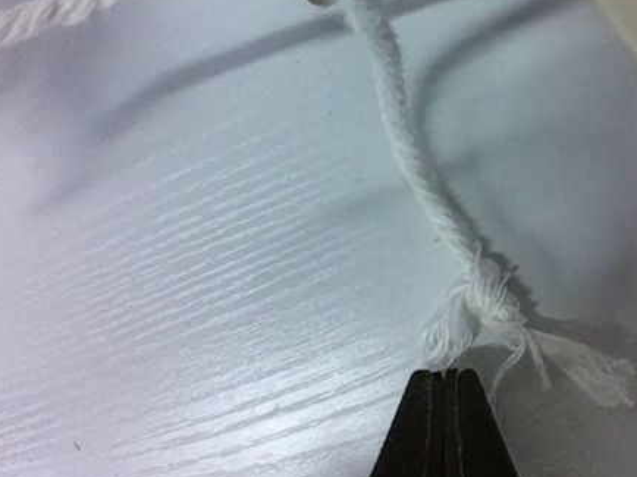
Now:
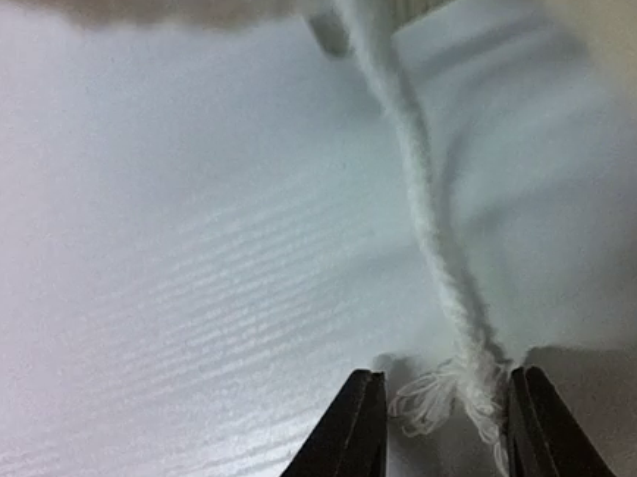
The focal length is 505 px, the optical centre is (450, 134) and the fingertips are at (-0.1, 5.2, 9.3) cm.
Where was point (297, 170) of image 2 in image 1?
[281, 117]
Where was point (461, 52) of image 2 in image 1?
out of view
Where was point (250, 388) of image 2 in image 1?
[237, 341]
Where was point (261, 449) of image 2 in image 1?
[249, 404]
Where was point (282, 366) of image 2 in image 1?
[269, 318]
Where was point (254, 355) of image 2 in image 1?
[240, 309]
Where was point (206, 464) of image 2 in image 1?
[193, 421]
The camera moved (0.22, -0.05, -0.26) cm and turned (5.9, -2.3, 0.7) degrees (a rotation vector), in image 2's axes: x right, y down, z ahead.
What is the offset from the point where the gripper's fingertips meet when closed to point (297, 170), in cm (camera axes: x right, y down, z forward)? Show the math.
Same point in image 1: (281, 117)
Lens distortion: small
Corrected for the turn = (281, 117) rotated by (-5.9, 2.3, -0.7) degrees = (303, 171)
Parallax in x = 303 - 297 = 6 px, too small to triangulate
Depth by eye: about 11.7 cm
Right of the camera: about -3.7 cm
Down from the camera: about 0.9 cm
Offset = (right, down, depth) - fingertips = (-3.7, 0.9, 11.7) - (-0.1, 5.2, 9.3) = (-3.6, -4.3, 2.4) cm
Between the fingers? no
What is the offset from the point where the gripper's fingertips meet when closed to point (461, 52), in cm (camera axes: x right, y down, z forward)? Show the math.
Same point in image 1: out of view, so can't triangulate
Depth by eye: about 12.9 cm
Right of the camera = (x - centre x) * depth / focal length = (461 - 450) * 12.9 / 505 = 0.3 cm
Down from the camera = (y - centre y) * depth / focal length = (52 - 134) * 12.9 / 505 = -2.1 cm
Offset = (right, down, depth) - fingertips = (0.3, -2.1, 12.9) - (-0.1, 5.2, 9.3) = (0.4, -7.3, 3.6) cm
Between the fingers? no
